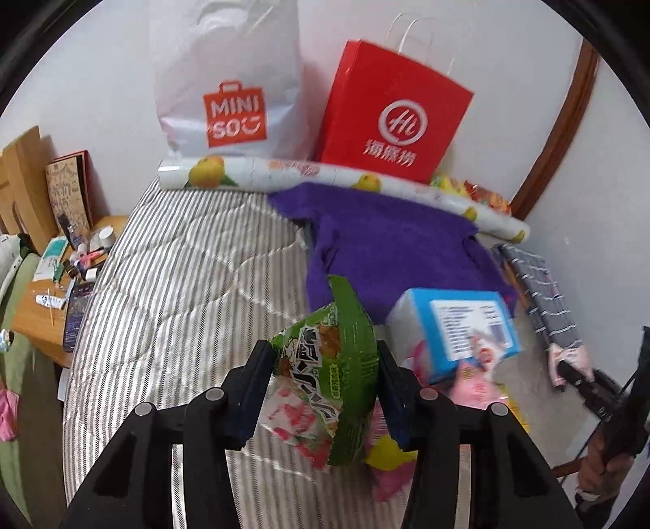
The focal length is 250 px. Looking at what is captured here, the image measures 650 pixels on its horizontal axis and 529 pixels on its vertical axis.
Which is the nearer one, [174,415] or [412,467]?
[174,415]

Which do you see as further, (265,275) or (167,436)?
(265,275)

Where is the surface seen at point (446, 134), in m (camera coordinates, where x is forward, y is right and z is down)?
(0.352, 0.228, -0.268)

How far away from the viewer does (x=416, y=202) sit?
0.402 metres

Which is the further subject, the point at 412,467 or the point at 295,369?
the point at 412,467

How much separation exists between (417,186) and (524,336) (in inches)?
13.14

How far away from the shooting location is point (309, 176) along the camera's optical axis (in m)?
0.345

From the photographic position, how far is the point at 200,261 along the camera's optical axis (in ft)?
0.859

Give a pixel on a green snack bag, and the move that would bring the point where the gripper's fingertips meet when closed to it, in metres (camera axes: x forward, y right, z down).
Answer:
(337, 379), offset (-0.035, 0.007, 0.004)

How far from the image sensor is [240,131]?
11.78 inches

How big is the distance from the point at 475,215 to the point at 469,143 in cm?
22.5

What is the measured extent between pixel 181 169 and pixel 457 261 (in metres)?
0.458

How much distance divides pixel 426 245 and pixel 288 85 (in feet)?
1.060

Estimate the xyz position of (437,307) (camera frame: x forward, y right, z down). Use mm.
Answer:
(224, 113, 23)

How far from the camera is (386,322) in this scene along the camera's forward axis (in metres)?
0.268

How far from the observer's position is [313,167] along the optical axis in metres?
0.344

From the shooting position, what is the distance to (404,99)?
0.301m

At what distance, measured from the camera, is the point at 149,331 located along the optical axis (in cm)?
19.7
